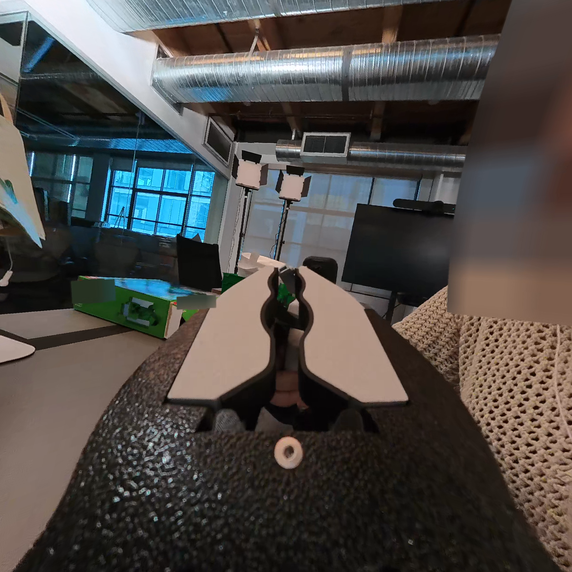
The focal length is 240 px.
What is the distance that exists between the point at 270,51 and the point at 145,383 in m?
3.175

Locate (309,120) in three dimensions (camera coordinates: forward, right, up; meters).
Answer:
(3.840, 0.384, 2.648)

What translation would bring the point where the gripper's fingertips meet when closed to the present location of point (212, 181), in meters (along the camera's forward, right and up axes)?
(4.544, -1.435, 2.037)

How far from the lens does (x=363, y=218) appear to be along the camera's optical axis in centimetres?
292.6

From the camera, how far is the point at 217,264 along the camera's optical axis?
1.808 metres

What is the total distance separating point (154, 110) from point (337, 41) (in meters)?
2.198

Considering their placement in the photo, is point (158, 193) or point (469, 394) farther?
point (158, 193)

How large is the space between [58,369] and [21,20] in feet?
10.240

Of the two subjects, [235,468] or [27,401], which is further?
[27,401]

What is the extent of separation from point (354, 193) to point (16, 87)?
13.888 feet

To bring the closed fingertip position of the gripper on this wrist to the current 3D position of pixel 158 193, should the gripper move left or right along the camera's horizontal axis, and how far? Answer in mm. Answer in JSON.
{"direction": "left", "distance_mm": 2571}

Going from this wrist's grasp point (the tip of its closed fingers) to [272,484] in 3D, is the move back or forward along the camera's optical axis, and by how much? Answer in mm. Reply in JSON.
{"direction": "back", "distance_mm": 99}

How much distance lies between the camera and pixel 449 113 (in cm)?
318.5

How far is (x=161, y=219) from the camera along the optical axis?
4847mm

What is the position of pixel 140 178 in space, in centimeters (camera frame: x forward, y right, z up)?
(483.9, -292.8, 215.9)

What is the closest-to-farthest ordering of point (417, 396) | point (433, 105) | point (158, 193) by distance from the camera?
point (417, 396)
point (433, 105)
point (158, 193)

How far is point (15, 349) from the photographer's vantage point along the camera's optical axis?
1.041 ft

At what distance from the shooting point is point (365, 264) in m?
2.942

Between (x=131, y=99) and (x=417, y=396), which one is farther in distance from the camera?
(x=131, y=99)

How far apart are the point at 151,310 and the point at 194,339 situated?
1.468ft

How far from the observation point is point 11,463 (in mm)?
172

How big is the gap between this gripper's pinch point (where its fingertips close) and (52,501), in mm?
209

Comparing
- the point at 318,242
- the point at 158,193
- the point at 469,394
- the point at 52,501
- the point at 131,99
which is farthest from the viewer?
the point at 158,193

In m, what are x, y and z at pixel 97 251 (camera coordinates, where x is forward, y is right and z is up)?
(3.234, -2.540, 0.468)

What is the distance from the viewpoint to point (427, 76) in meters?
2.013

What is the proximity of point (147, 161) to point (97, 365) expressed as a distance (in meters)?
5.712

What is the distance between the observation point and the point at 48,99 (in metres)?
3.778
